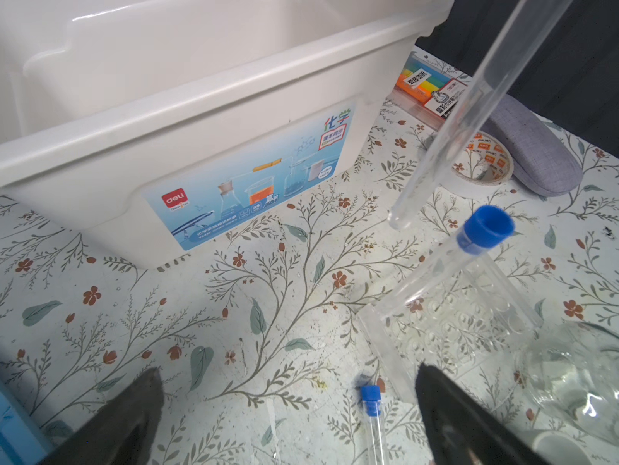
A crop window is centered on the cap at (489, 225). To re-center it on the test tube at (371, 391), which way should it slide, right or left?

Left.

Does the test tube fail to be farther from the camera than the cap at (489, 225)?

No.

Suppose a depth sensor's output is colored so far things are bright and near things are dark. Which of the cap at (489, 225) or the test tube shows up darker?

The cap.

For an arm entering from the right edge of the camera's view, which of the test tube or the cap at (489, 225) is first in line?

The cap.

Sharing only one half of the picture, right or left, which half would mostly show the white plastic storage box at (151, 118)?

Left.

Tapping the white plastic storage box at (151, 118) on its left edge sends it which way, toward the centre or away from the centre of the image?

Toward the centre.

